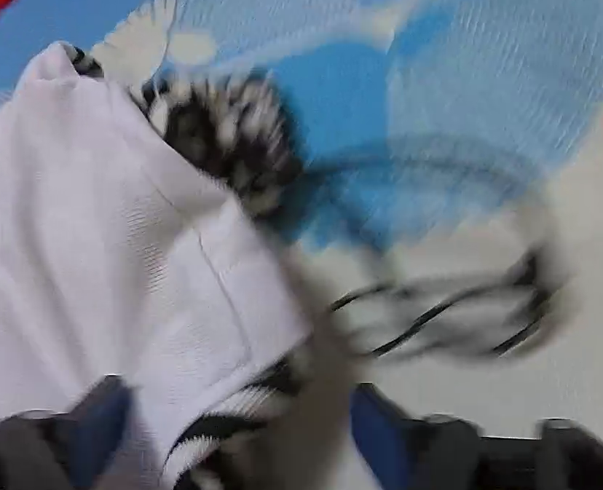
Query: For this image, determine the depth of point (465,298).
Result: About 6.6 inches.
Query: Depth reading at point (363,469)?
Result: About 6.0 inches.
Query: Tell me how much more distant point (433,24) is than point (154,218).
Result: About 4.3 inches.
